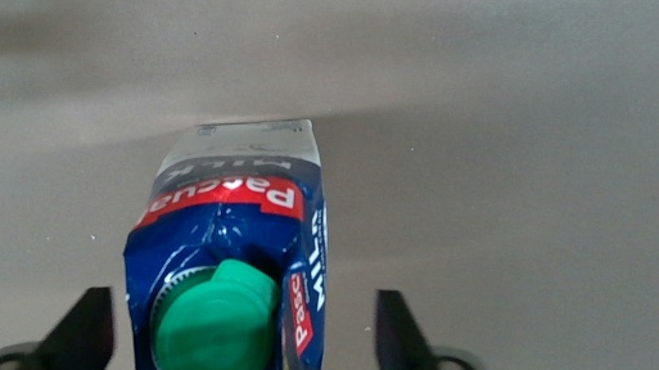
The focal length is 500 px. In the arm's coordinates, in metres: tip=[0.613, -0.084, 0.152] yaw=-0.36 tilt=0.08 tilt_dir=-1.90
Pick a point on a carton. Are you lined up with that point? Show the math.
Carton: at (247, 208)
Spot straight below the gripper: (243, 323)
Offset right in the picture ≈ 0.003 m
Offset up in the picture ≈ 0.046 m
Picture right, in the arm's axes = (cos(yaw), sin(yaw)) = (cos(-0.36), sin(-0.36)) = (0.936, -0.352)
Picture up, in the arm's axes = (-sin(yaw), cos(yaw)) = (0.352, 0.936)
Move = offset right × picture right + offset up × picture up = 0.003 × (0.936, -0.352) + 0.046 × (0.352, 0.936) = (0.019, 0.042) m
New position = tip + move = (0.613, -0.084) + (0.019, 0.042) = (0.632, -0.042) m
Length of the move = √(0.019² + 0.042²) = 0.046 m
Lined up (within 0.02 m)? 0.046 ≥ 0.02, so no
